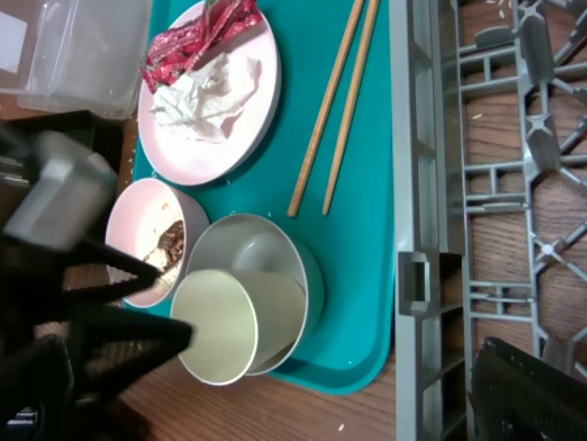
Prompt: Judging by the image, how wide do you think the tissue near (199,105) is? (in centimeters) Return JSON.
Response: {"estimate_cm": 7.8}

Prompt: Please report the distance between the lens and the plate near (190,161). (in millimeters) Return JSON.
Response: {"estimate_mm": 425}

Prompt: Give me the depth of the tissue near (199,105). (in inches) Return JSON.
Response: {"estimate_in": 15.1}

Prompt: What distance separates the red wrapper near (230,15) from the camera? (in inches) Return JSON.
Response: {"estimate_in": 14.9}

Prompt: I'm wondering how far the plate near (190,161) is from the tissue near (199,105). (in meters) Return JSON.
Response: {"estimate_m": 0.065}

